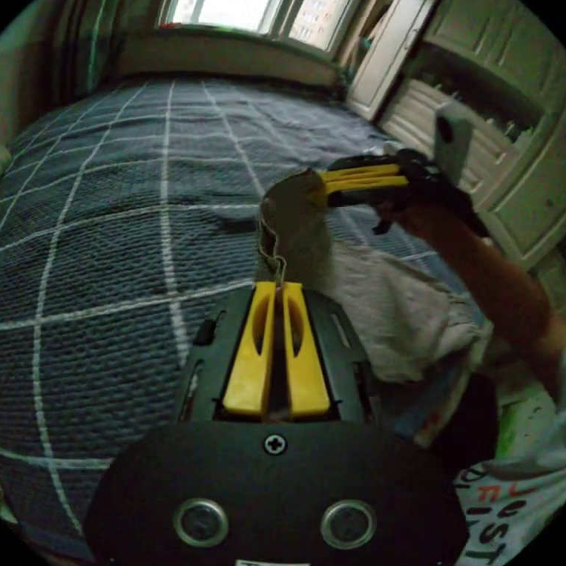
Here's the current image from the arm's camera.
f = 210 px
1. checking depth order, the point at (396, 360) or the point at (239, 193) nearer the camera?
the point at (396, 360)
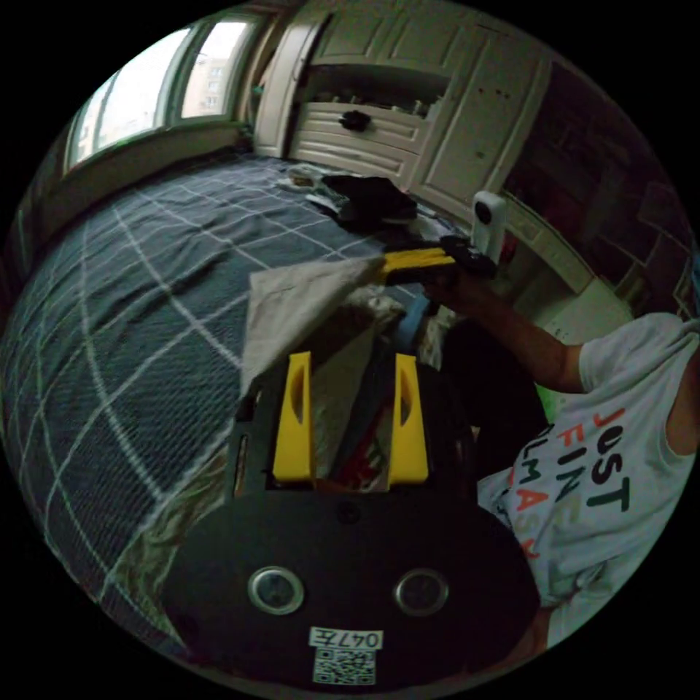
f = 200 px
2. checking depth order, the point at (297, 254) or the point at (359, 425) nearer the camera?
the point at (359, 425)
